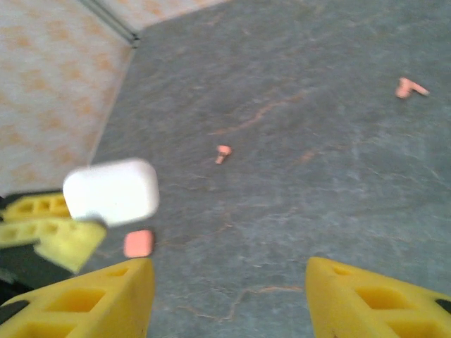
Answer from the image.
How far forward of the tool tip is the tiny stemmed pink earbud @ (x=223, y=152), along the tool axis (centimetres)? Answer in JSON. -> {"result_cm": 34.0}
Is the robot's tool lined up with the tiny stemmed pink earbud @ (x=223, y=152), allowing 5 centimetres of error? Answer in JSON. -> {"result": false}
